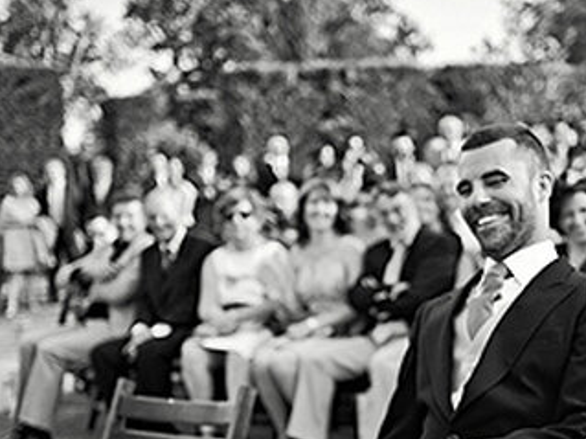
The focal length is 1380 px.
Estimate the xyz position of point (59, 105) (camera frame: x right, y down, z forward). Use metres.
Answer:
(-2.68, -1.31, 16.39)

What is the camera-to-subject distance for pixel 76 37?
13.7 metres

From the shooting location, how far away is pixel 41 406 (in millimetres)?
8124

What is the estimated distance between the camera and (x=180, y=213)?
9193mm

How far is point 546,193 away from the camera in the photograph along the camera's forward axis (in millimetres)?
3948

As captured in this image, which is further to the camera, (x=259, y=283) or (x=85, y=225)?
(x=85, y=225)

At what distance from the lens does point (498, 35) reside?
7277 millimetres

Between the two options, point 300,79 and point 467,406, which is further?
point 300,79

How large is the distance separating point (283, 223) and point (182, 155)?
7656mm

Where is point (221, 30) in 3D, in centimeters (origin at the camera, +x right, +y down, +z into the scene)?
(-79, -212, 1578)

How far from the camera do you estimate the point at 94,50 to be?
45.8 feet

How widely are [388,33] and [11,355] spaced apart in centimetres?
578

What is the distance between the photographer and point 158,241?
28.0 ft

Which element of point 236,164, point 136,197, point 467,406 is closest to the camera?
point 467,406

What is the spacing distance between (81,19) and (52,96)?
13.3ft

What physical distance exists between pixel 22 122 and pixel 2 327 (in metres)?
3.30

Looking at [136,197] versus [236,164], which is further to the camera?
[236,164]

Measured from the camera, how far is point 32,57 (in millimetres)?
14931

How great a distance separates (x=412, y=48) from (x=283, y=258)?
244 inches

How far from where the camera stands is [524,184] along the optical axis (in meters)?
3.87

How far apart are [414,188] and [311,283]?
0.84 m

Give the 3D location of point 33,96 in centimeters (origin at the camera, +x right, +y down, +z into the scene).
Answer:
(-291, -138, 1604)

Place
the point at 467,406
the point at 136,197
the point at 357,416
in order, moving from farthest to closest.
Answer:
1. the point at 136,197
2. the point at 357,416
3. the point at 467,406
